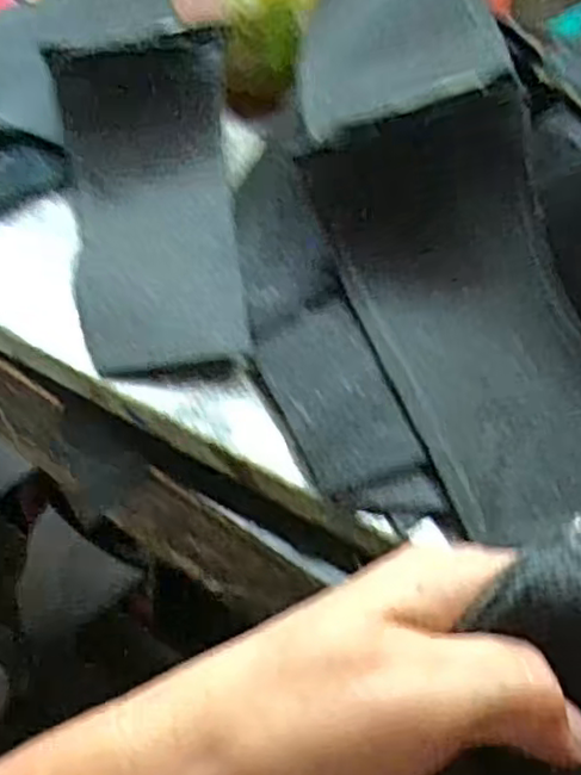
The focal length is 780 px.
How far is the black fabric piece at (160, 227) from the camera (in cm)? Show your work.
Opposite edges: (132, 45), (171, 374)
Actual span ~ 17.4 cm
Span in the image = sqrt((171 - 132)**2 + (374 - 45)**2) = 331 px
Distance from the camera = focal length * actual span / span in the image = 780 * 17.4 / 331 = 41.0 cm
